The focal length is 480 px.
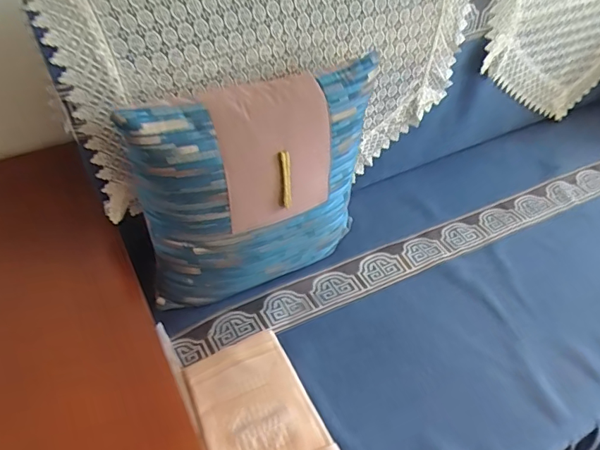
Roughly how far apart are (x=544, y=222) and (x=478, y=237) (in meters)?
0.158

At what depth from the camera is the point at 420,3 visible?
35.04 inches

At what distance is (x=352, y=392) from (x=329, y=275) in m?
0.236

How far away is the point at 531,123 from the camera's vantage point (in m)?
1.308

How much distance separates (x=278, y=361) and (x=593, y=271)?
641 millimetres

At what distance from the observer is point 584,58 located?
4.116ft

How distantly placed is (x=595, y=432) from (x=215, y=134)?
79.5cm

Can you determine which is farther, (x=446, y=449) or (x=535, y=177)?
(x=535, y=177)

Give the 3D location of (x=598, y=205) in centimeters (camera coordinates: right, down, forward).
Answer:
(67.2, -4.4, 112.6)

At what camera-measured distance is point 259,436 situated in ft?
2.336

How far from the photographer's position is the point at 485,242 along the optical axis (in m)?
1.031

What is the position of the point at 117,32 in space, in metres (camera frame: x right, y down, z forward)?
(-0.250, -0.263, 0.654)

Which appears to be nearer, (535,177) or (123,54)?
(123,54)

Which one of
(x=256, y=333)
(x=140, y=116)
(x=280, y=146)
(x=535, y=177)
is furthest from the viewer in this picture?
(x=535, y=177)

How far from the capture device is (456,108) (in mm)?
1199

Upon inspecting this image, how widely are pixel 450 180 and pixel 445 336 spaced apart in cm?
44.0

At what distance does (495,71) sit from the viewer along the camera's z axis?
3.634 feet

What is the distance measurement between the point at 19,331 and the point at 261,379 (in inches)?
14.44

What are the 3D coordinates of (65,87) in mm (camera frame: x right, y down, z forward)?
(-318, -186, 643)

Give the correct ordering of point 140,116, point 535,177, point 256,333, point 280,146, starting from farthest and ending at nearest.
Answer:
point 535,177 > point 256,333 > point 280,146 > point 140,116

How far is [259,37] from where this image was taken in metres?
0.762

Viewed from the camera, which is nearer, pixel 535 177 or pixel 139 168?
pixel 139 168

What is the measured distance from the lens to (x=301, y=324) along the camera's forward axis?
2.812ft
